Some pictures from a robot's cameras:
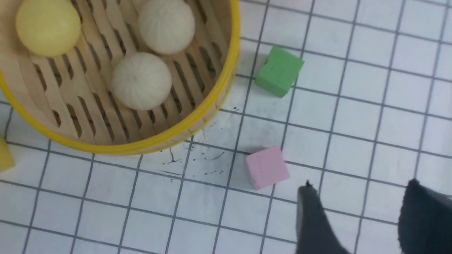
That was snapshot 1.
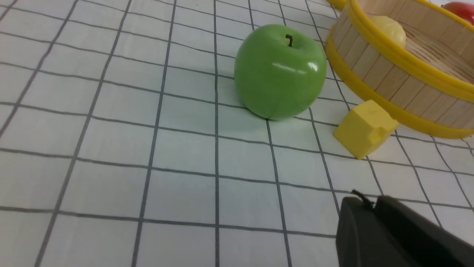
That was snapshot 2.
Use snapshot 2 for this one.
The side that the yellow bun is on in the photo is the right.
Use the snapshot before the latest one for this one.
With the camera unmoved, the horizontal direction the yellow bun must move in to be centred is right.
